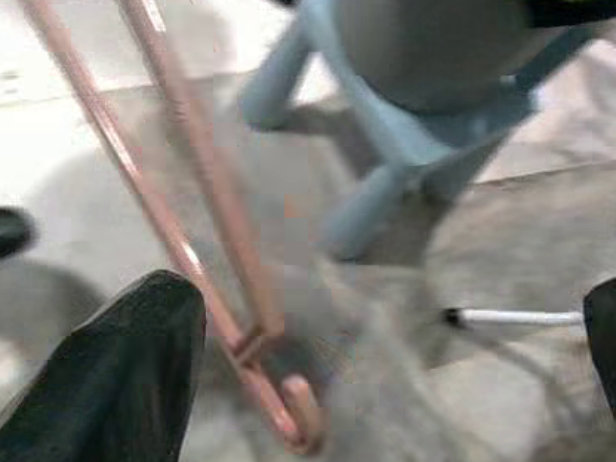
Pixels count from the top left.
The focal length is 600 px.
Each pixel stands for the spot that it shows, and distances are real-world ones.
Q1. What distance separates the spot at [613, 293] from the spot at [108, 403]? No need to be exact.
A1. 74 mm

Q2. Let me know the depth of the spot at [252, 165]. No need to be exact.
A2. 994 mm

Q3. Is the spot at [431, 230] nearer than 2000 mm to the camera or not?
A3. yes

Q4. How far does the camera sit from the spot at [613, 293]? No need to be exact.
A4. 90 mm

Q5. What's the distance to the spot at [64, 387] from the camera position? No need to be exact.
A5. 65 mm

